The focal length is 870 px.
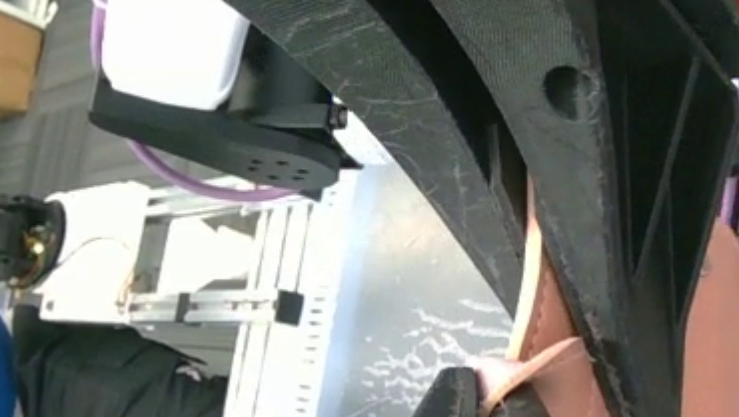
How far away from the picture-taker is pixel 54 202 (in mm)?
973

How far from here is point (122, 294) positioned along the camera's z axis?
937 millimetres

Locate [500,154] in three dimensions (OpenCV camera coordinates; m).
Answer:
(0.022, -0.009, 0.146)

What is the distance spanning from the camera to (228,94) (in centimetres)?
40.2

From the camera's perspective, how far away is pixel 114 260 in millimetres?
944

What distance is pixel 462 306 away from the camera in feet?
2.136

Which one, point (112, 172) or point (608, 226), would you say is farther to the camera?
point (112, 172)

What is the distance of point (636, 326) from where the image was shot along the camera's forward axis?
15.2 centimetres

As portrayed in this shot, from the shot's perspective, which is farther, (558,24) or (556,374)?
(556,374)

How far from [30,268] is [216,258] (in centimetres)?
20.4

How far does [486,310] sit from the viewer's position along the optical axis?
24.93 inches

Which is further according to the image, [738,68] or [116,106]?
[116,106]

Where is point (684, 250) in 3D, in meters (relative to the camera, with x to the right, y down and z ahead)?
(0.064, 0.008, 0.169)

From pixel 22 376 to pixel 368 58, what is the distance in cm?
99.7

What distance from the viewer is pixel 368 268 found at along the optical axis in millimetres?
738

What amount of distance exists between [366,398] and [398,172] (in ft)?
0.626

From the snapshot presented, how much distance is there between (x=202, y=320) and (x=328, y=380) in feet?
0.565

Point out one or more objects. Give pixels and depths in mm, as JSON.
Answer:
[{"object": "brown holder", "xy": [712, 388], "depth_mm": 175}]
